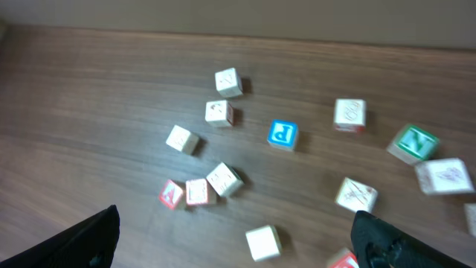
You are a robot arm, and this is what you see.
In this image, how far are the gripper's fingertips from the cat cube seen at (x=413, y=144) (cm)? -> Around 24.7 centimeters
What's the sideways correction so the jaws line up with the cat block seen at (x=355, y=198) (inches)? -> Right: 5.0 inches
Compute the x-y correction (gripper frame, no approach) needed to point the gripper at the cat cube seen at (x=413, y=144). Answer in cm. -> Right: 18.7 centimeters and down: 4.4 centimeters
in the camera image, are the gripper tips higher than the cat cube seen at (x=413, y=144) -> No
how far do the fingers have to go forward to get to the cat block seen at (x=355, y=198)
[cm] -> Around 13.1 centimeters
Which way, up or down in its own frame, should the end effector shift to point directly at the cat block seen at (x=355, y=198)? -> Down
